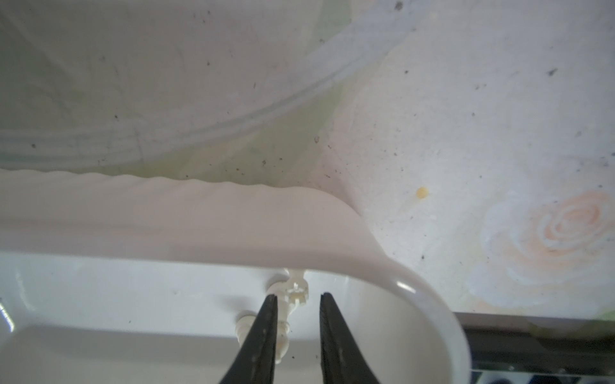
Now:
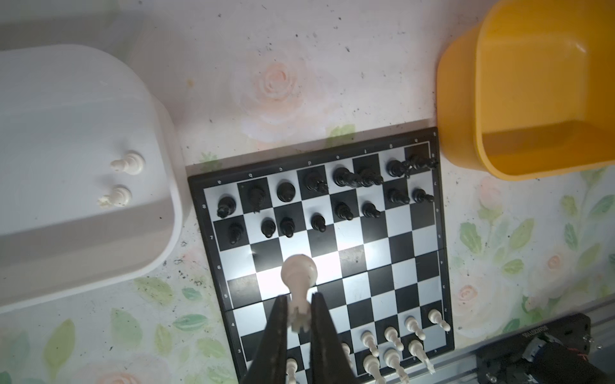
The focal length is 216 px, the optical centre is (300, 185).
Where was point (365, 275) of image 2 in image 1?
out of view
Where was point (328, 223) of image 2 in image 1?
out of view
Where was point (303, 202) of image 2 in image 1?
out of view
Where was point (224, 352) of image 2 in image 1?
out of view
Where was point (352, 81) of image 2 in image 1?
out of view
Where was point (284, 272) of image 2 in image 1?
moved
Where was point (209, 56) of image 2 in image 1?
[480, 154]
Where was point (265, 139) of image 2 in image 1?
[493, 300]
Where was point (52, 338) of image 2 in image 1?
out of view
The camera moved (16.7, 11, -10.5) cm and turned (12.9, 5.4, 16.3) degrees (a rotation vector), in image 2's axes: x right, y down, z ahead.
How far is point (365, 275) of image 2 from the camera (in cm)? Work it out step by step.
In image 1: out of view, so can't triangulate
Depth by eye ~ 25.9 cm
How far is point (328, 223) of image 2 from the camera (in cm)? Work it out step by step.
In image 1: out of view, so can't triangulate
Depth by eye ~ 24.4 cm
